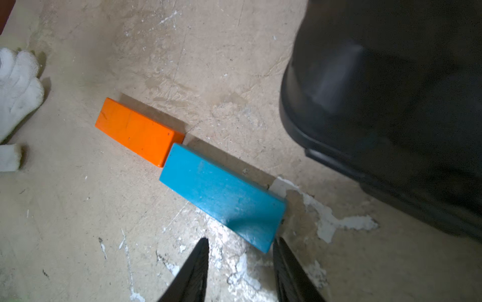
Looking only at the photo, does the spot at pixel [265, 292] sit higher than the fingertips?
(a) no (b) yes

a

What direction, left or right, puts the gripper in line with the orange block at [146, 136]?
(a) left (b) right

a

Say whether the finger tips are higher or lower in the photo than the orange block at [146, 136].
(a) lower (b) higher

a

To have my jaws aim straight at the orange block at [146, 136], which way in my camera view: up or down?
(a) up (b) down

a

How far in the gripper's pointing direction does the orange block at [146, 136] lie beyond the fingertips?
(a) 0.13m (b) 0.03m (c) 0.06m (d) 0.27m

c

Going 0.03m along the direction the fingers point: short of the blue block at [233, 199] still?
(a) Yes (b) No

b

